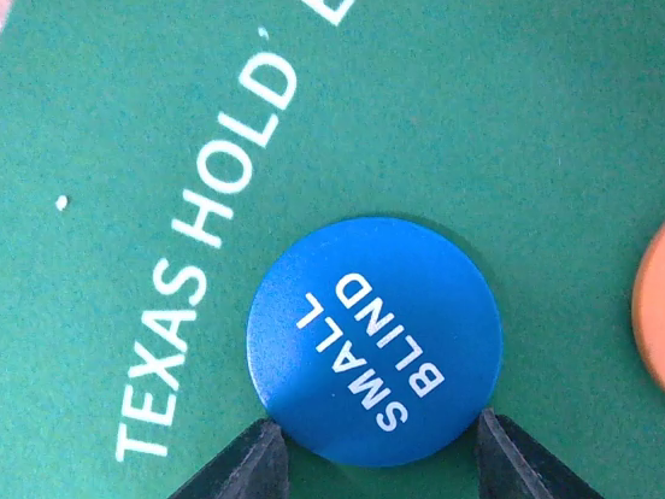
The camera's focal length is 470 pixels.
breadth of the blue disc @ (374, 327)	4.7 centimeters.
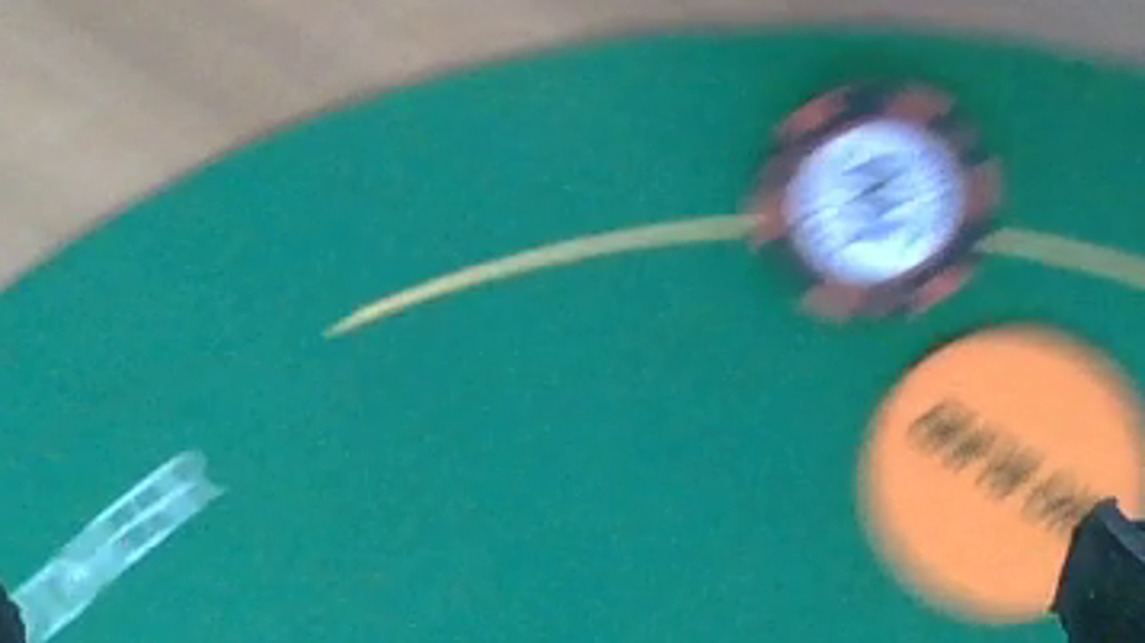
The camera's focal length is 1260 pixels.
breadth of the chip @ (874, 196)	4.3 centimeters.
